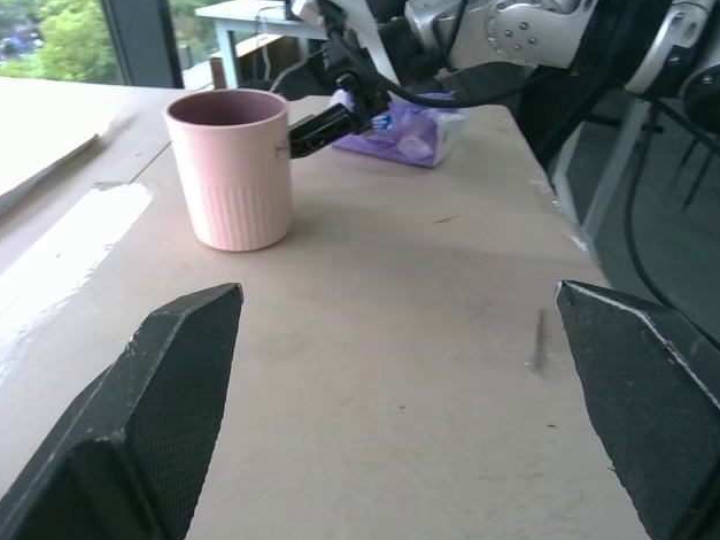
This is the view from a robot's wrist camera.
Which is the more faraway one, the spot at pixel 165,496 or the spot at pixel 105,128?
The spot at pixel 105,128.
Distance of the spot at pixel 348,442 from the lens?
21 centimeters.
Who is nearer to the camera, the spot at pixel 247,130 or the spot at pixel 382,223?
The spot at pixel 247,130.
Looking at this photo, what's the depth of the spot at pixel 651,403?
7 centimeters.
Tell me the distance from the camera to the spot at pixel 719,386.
6 centimeters.
